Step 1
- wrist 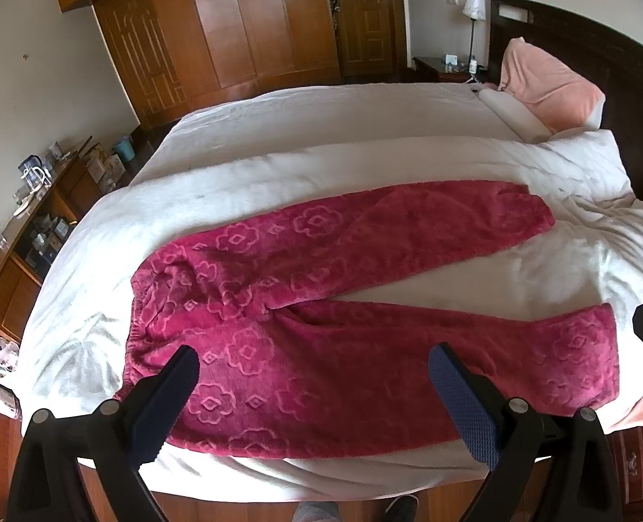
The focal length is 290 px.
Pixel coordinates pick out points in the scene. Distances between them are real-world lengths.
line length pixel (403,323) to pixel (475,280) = 16 cm
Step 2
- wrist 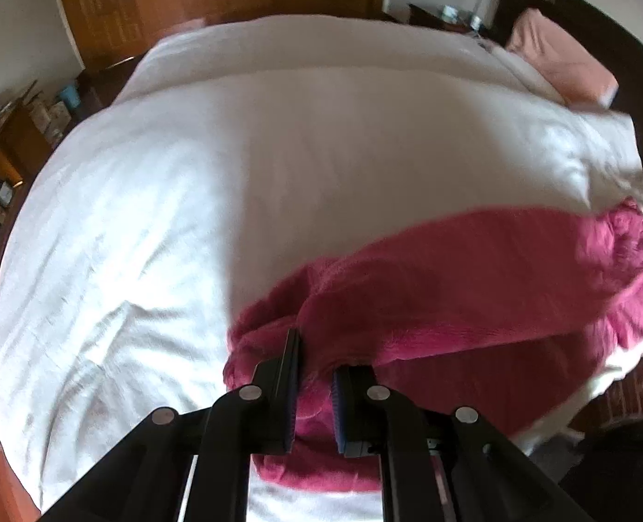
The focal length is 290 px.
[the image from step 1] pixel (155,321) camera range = 49 cm
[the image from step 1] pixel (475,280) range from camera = 45 cm
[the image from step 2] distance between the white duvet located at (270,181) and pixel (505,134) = 50 cm
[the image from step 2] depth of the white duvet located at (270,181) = 37 cm
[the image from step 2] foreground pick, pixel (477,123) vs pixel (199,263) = pixel (199,263)
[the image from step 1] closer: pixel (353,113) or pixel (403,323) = pixel (403,323)
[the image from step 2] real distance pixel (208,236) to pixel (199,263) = 4 cm
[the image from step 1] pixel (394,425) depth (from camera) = 34 cm
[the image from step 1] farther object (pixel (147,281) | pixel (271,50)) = pixel (271,50)
